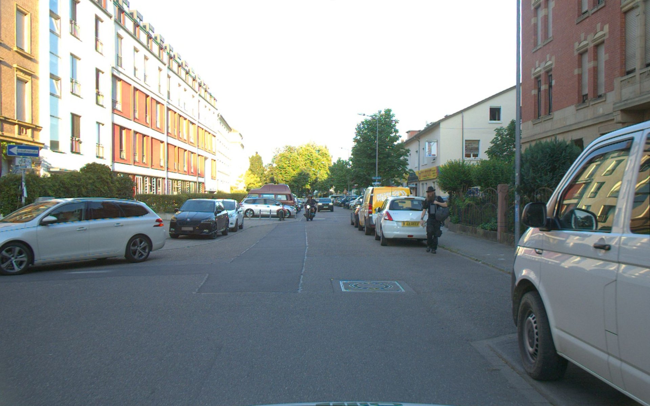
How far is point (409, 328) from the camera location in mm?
6298

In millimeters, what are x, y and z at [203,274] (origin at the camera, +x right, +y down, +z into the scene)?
(-2355, 1328, 10134)

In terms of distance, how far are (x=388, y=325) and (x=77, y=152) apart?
3331 centimetres

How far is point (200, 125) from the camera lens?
7184 centimetres

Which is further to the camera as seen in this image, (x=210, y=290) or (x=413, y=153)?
(x=413, y=153)

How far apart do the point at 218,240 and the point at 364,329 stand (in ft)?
48.1

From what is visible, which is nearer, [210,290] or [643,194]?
[643,194]

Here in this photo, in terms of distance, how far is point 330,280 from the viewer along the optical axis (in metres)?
9.39

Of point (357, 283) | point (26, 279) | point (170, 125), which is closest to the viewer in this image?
point (357, 283)

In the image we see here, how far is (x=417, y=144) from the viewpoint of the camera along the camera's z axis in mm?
60469

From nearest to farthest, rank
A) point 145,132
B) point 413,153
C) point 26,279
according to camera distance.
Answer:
1. point 26,279
2. point 145,132
3. point 413,153

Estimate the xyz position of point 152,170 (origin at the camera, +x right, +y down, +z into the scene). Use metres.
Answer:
(-16.59, -2.58, 51.14)

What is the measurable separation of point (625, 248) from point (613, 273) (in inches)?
7.3

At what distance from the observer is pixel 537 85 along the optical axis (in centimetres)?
2893

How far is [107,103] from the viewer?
3952 cm

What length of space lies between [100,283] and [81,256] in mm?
2620

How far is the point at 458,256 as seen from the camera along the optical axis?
44.2ft

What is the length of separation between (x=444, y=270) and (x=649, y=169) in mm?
7676

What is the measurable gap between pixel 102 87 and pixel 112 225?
101 ft

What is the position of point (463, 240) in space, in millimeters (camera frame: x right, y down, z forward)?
(4390, 1271, 17957)

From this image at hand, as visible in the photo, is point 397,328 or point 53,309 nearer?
point 397,328

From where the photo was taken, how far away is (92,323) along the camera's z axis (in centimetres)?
648

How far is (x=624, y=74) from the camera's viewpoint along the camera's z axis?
19.0m
